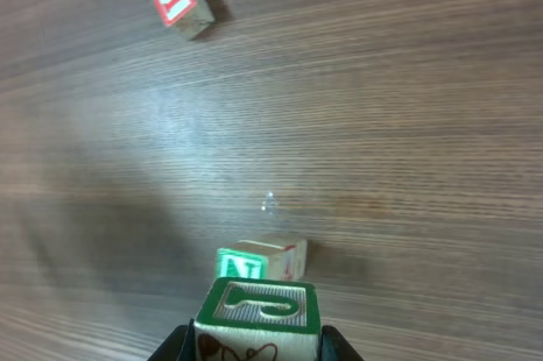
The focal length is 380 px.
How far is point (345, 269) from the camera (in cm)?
27.6
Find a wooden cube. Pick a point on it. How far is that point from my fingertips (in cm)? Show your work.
Where the fingertips would meet: pixel (256, 343), depth ≈ 9.5 cm
Wooden cube: pixel (256, 326), depth ≈ 8.7 cm
Forward = object depth - fingertip depth = 8.7 - 9.5 = -0.8 cm
Right of the fingertips ≈ 0.0 cm
Down from the fingertips ≈ -0.7 cm
Distance = √(forward² + right² + down²) = √((-0.8)² + 0.0² + (-0.7)²) = 1.1 cm
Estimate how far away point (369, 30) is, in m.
0.266
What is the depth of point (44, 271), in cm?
39.2
